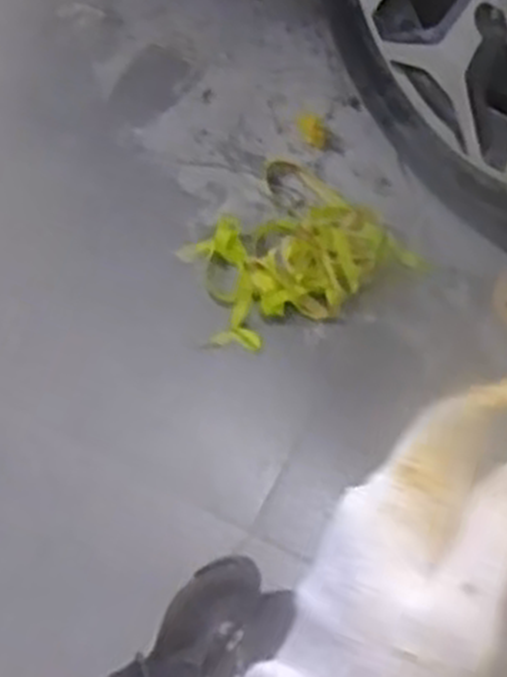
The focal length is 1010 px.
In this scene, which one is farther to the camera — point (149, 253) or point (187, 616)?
point (149, 253)

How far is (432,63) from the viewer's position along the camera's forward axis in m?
1.10

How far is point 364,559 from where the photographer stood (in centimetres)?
34.3

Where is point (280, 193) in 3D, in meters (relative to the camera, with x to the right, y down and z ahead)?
(0.033, -0.176, 1.213)

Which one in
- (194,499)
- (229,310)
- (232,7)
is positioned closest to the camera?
(194,499)

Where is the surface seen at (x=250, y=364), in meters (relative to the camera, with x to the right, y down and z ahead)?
(-0.003, 0.028, 1.095)

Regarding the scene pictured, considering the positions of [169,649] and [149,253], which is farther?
[149,253]

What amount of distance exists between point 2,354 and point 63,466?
0.16 meters

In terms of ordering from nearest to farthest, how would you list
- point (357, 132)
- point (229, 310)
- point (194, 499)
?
point (194, 499), point (229, 310), point (357, 132)

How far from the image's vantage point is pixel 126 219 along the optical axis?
3.925 ft

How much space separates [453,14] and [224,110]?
365 millimetres

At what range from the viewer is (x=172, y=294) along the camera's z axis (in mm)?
1133

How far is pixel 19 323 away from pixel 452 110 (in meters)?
0.54

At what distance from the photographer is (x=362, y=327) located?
1.11 metres

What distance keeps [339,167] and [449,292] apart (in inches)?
9.14

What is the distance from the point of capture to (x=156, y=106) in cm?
130.1

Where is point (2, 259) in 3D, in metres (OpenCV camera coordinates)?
(-0.290, -0.093, 1.171)

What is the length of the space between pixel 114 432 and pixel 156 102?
0.48m

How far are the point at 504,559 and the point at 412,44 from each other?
864 millimetres

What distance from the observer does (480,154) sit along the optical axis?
3.575ft

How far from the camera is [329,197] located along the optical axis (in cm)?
122.5

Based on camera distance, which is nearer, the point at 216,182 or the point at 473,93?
the point at 473,93

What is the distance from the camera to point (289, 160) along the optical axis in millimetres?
1250
